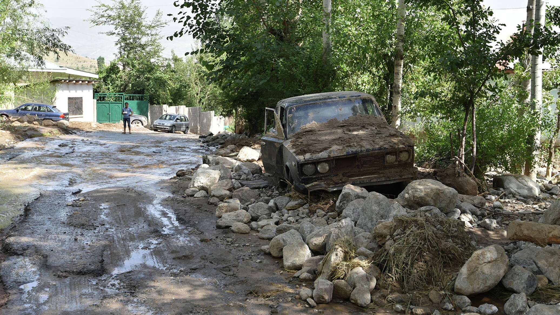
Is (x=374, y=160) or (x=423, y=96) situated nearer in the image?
(x=374, y=160)

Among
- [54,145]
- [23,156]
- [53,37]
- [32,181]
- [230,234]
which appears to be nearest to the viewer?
[230,234]

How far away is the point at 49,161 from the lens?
14711mm

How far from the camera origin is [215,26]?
15156mm

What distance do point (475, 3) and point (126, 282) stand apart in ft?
24.9

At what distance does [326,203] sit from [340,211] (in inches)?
24.6

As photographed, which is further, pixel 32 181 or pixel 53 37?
pixel 53 37

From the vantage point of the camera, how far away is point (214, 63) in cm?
1614

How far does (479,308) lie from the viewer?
14.0 ft

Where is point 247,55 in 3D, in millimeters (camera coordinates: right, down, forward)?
(-941, -2961, 14602)

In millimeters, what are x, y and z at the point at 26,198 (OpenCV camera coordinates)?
(-4684, 764, 9328)

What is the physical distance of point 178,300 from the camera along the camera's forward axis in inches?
185

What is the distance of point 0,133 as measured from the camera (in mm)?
20906

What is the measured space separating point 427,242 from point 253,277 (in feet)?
6.04

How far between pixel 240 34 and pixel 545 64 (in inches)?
397

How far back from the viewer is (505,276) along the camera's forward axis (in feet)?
14.8

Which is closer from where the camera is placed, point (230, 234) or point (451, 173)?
point (230, 234)

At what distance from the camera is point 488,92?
12.5 m

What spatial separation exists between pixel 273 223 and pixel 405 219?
2331 mm

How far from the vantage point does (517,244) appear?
219 inches

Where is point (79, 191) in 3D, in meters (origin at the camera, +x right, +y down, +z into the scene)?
(-4.10, 0.69, 10.34)

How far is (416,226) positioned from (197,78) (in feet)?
144

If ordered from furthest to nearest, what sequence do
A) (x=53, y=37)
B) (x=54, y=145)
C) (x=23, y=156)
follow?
(x=53, y=37) → (x=54, y=145) → (x=23, y=156)
